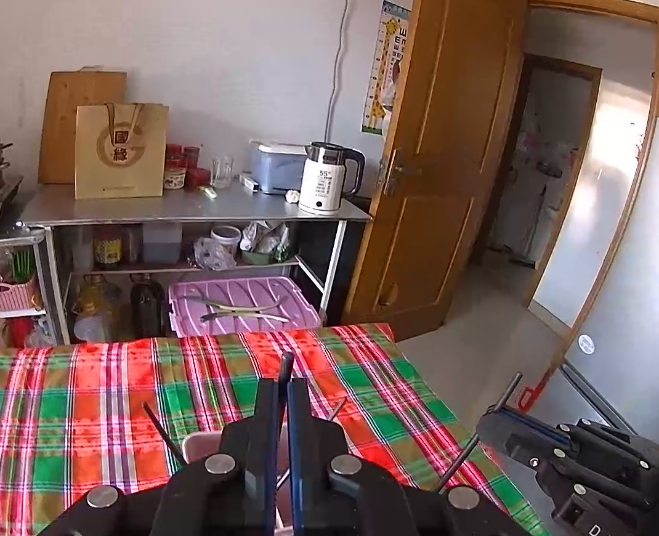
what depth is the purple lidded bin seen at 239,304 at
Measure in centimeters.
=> 140.8cm from the camera.
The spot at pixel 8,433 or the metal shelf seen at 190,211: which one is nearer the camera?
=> The spot at pixel 8,433 is the nearer one.
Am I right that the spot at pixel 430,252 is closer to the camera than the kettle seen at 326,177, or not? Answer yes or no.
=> no
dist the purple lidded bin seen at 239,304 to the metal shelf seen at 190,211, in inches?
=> About 17.0in.
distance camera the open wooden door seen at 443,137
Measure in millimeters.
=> The camera is 1454mm from the open wooden door seen at 443,137.
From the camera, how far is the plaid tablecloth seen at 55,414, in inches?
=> It's 15.3in away.
